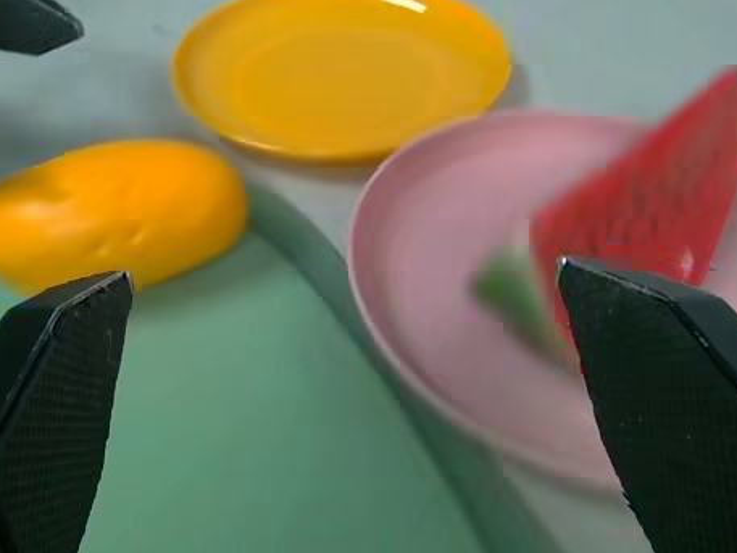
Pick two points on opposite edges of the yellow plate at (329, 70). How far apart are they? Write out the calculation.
Physical size ≈ 19.5 cm
Endpoints: (174, 70), (510, 70)
Size in the image = 510 - 174 = 336 px
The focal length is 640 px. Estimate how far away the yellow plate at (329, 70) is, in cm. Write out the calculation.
Depth = focal length · physical size / size in the image = 640 · 19.5 / 336 = 37.1 cm
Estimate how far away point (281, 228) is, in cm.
29.4
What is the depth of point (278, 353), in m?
0.248
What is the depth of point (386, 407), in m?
0.230
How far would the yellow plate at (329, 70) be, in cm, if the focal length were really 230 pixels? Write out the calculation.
Depth = focal length · physical size / size in the image = 230 · 19.5 / 336 = 13.3 cm
